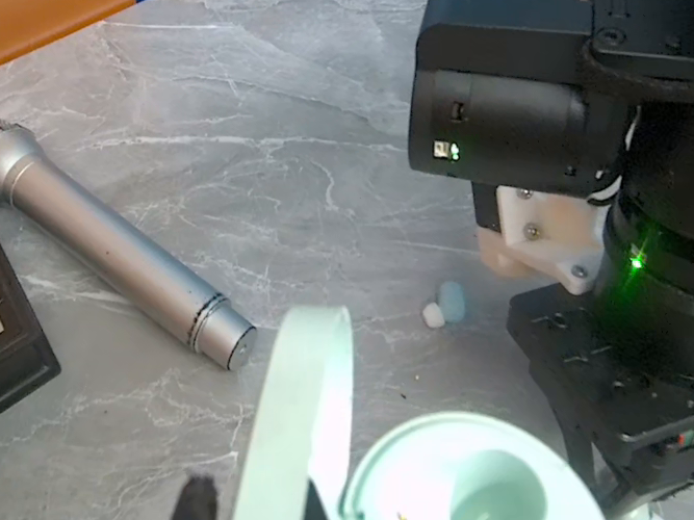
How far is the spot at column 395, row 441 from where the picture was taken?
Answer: It's roughly 0.128 m from the lens.
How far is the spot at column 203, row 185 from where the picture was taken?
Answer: It's roughly 0.454 m from the lens.
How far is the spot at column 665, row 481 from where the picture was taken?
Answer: It's roughly 0.277 m from the lens.
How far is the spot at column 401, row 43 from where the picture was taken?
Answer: It's roughly 0.534 m from the lens.
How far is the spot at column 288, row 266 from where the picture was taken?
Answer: It's roughly 0.421 m from the lens.
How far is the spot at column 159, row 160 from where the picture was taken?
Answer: It's roughly 0.466 m from the lens.
